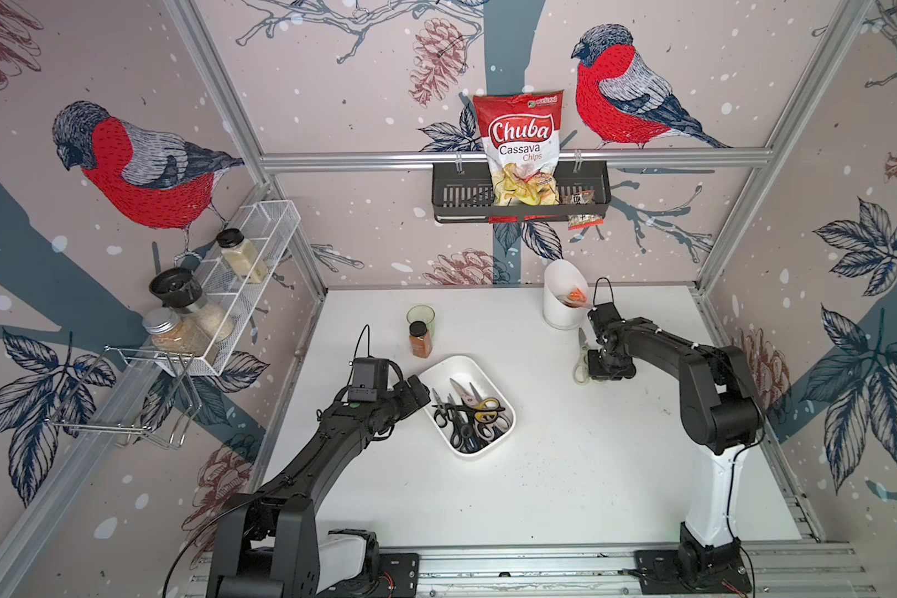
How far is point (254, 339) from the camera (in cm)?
96.1
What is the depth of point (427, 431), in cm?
88.3
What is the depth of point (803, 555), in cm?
78.1
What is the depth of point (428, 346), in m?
1.05
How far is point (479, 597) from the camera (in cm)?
73.2
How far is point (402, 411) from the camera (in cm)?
79.9
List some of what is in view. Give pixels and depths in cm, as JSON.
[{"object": "white wire spice rack", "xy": [232, 284], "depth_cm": 80.6}, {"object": "red sweet pepper spice bottle", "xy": [421, 339], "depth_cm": 101.4}, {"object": "spice jar black lid", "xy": [240, 253], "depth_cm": 74.4}, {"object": "green glass cup", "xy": [417, 313], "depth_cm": 109.6}]
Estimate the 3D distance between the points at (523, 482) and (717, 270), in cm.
86.0
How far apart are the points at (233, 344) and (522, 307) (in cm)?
75.1
